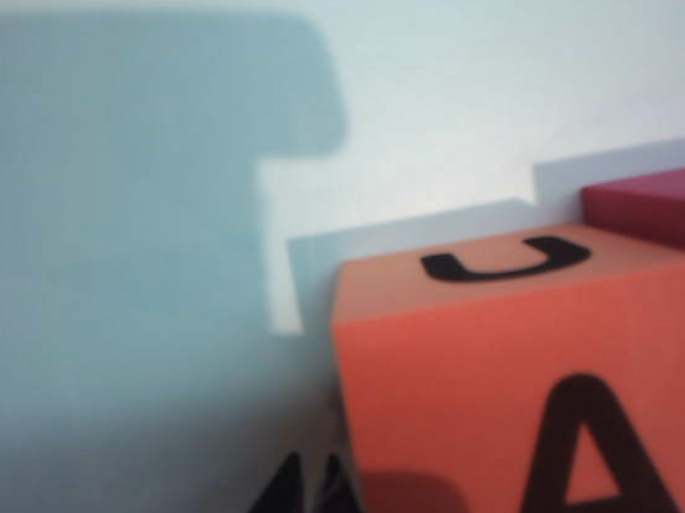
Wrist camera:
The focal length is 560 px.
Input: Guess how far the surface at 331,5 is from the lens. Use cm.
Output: Roughly 11.7 centimetres.
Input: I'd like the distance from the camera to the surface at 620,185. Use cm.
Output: Roughly 11.0 centimetres.
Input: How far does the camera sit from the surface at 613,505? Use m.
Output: Roughly 0.080 metres.
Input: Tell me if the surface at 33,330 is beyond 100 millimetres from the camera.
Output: Yes.
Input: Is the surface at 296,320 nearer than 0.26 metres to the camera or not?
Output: Yes.
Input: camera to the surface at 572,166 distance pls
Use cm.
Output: Roughly 12.1 centimetres.
